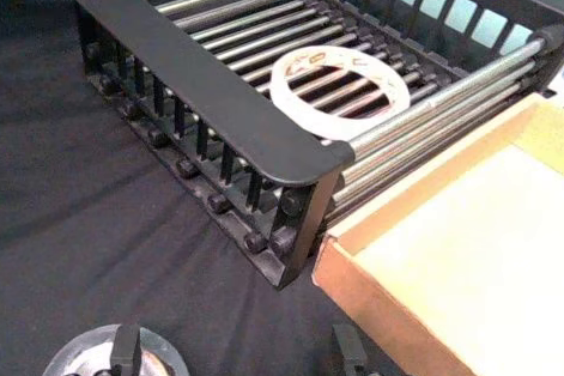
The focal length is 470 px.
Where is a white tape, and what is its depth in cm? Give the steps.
Position in the image: (332, 127)
Endpoints: (271, 87), (408, 99)
Apparent size = √((408 − 271)² + (99 − 87)²) = 138 px
Physical size ≈ 9.1 cm
Distance from the camera = focal length × physical size / apparent size = 470 × 9.1 / 138 = 31.0 cm
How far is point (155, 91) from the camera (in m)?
0.286
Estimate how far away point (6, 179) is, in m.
0.282
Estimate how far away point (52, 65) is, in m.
0.361
